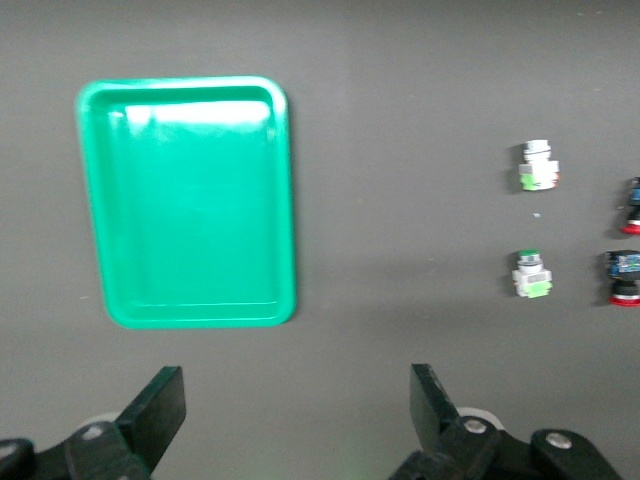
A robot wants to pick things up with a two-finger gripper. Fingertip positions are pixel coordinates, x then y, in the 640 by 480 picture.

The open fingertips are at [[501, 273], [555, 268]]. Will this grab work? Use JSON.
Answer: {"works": true}

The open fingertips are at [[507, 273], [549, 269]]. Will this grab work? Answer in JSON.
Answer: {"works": true}

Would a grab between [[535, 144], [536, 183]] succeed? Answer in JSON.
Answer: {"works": false, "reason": "too_narrow"}

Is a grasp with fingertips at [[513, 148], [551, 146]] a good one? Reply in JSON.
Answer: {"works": true}

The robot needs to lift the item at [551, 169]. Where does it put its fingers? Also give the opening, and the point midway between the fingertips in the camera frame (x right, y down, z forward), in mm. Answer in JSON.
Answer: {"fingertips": [[508, 184], [557, 146]], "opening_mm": 80, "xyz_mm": [281, -105, 515]}

